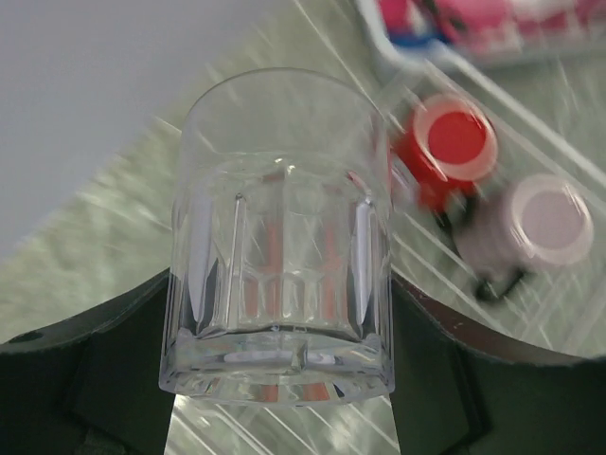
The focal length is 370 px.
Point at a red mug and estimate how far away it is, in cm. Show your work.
Pixel: (449, 149)
Opposite edges: (422, 103), (473, 196)
Size in the image = √((473 - 422)² + (196 - 103)²) = 106 px
True size ≈ 9.7 cm
Distance from the camera = focal length × true size / size in the image = 370 × 9.7 / 106 = 33.9 cm
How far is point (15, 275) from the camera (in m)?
0.396
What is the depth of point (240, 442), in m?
0.381
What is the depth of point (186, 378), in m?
0.095
